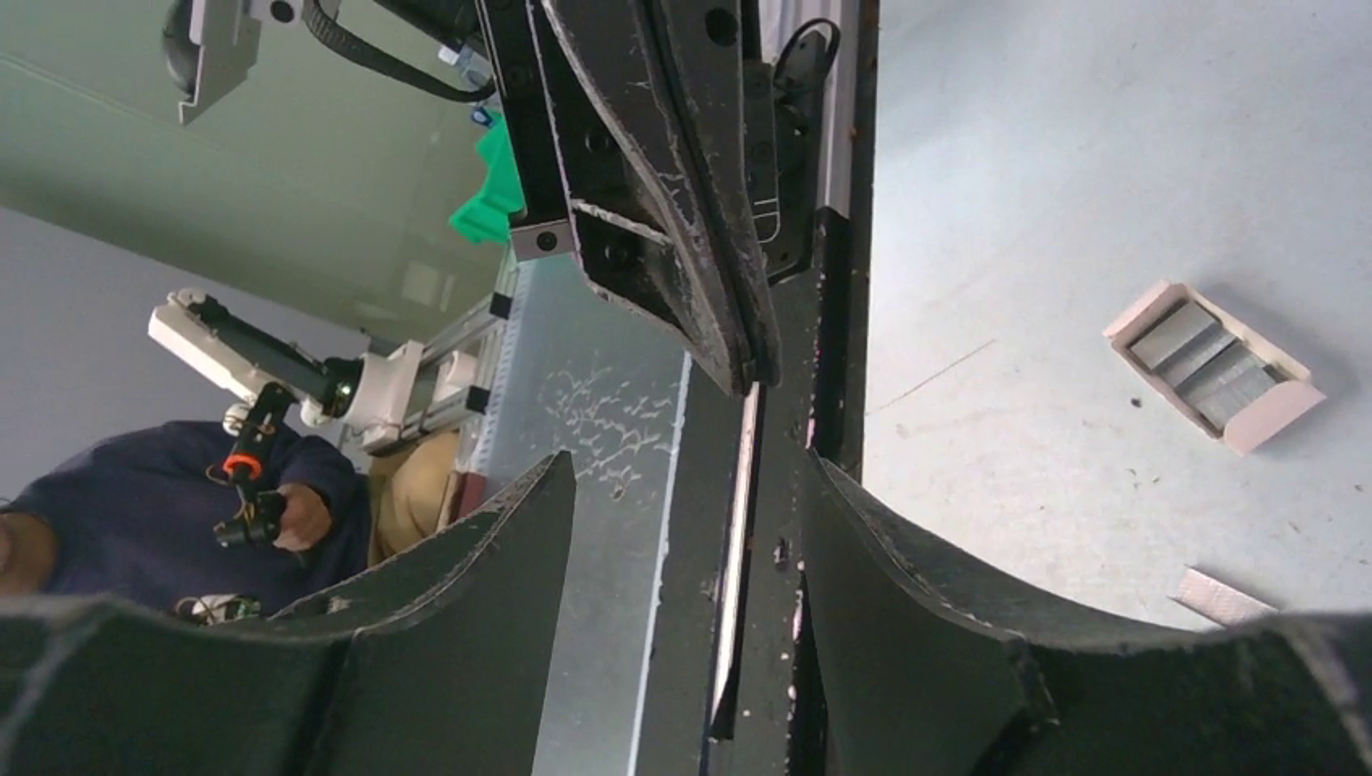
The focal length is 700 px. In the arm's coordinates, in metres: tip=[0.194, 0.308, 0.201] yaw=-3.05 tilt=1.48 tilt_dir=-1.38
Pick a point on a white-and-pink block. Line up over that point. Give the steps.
White-and-pink block: at (1207, 364)
Where the gripper would land: (1079, 606)
Error right in the image ≈ 0.069 m
Error up in the image ≈ 0.069 m
Image right, in the arm's axes = (cos(yaw), sin(yaw)) = (cos(-3.05), sin(-3.05)) = (-0.996, -0.091)
Image up, in the arm's axes = (-sin(yaw), cos(yaw)) = (0.091, -0.996)
Move = error right × image right + error up × image up = 0.069 × (-0.996, -0.091) + 0.069 × (0.091, -0.996) = (-0.062, -0.075) m
Goal = tip + move = (0.194, 0.308) + (-0.062, -0.075) = (0.132, 0.233) m
Length of the move = √((-0.062)² + (-0.075)²) = 0.097 m
Lined up before the move (within 0.02 m)? 0.097 ≥ 0.02, so no
